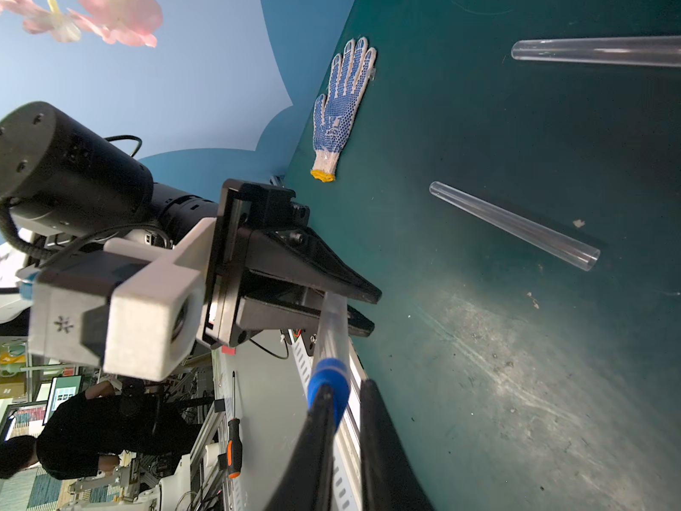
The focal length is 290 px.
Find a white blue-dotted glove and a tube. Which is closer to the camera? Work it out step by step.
White blue-dotted glove: at (336, 109), depth ≈ 48.8 cm
Tube: at (566, 248), depth ≈ 20.5 cm
Compare the depths: 20.5 < 48.8
Closer to the camera: tube
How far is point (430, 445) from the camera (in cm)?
26.8
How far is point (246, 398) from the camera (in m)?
0.62
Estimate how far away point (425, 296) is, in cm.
29.6
